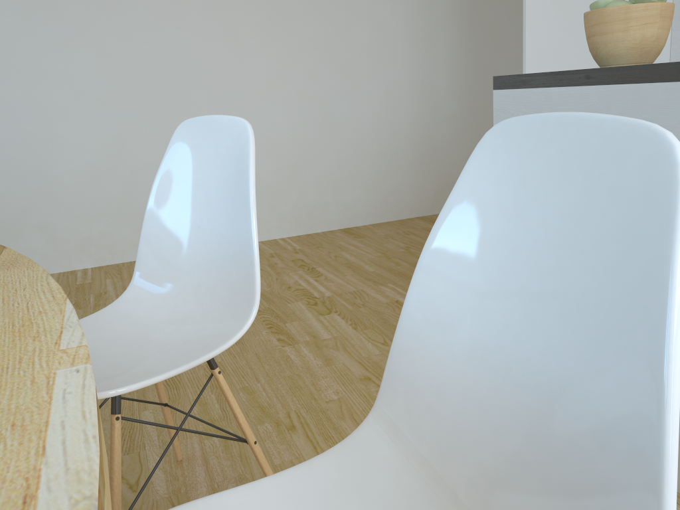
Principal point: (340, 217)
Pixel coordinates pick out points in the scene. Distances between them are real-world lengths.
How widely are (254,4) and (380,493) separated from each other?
11.2 ft

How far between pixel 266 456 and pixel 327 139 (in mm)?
2659

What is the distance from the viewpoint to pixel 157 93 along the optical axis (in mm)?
3494

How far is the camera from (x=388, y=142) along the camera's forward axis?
4124mm

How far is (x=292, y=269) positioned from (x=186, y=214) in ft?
6.16

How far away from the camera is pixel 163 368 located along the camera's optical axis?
1.06 metres

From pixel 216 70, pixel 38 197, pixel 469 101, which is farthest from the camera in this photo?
pixel 469 101

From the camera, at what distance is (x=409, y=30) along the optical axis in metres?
4.04

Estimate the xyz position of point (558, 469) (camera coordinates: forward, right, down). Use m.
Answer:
(0.52, 0.19, 0.22)

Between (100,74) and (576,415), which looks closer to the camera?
(576,415)

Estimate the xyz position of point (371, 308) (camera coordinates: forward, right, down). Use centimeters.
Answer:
(257, 14, 40)

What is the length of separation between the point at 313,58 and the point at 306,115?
36 centimetres

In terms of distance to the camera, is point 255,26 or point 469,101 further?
point 469,101

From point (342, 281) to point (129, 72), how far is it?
176 cm

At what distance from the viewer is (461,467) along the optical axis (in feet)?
2.12

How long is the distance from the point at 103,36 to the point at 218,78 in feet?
2.24

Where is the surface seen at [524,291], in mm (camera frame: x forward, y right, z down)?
(597, 188, 74)

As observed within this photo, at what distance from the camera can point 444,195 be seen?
172 inches

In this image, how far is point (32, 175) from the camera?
3315 millimetres

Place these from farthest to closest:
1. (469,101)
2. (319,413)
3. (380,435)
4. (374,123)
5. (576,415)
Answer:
(469,101), (374,123), (319,413), (380,435), (576,415)

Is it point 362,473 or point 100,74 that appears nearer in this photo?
point 362,473

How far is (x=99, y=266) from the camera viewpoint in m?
3.53

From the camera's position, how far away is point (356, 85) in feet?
13.0
